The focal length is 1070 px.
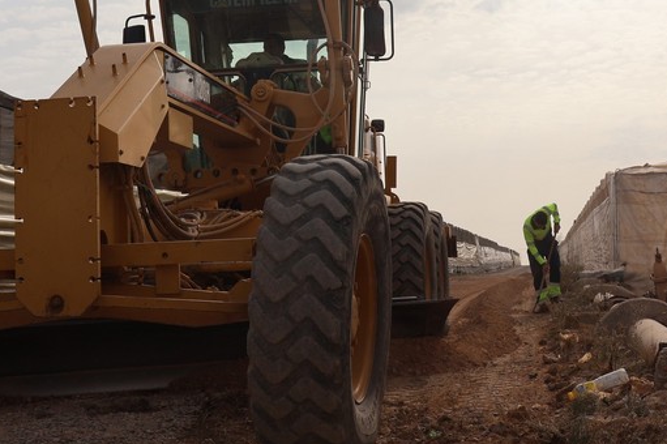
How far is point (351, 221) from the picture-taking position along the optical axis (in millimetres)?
4681

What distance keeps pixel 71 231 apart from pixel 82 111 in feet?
1.78

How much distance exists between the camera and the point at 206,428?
5.70 metres

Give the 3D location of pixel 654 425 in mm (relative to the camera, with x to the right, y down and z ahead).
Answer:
(1534, 967, 5315)

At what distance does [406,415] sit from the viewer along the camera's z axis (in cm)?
627

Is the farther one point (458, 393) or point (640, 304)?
point (640, 304)

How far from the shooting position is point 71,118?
4765 mm

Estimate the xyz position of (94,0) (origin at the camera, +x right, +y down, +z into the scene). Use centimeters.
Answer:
(-143, -132, 630)

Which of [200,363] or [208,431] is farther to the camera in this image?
[200,363]

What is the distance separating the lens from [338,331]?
14.4ft

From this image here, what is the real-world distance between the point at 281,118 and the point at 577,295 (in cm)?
947

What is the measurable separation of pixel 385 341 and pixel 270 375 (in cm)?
132

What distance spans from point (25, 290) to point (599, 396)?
3495 mm

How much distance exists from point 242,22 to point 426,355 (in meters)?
3.04

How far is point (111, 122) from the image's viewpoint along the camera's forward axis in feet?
16.2

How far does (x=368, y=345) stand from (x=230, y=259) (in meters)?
0.89

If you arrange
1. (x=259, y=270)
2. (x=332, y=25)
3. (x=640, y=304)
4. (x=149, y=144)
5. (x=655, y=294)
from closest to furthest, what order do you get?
(x=259, y=270) < (x=149, y=144) < (x=332, y=25) < (x=640, y=304) < (x=655, y=294)

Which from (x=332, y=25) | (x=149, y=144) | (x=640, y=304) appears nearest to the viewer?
(x=149, y=144)

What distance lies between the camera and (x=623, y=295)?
14.1 m

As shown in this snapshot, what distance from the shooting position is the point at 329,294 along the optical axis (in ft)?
14.5

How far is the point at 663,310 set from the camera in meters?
9.71

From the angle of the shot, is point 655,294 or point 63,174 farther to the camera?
point 655,294

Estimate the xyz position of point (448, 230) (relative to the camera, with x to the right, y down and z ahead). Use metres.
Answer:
(1.23, 0.09, 11.62)
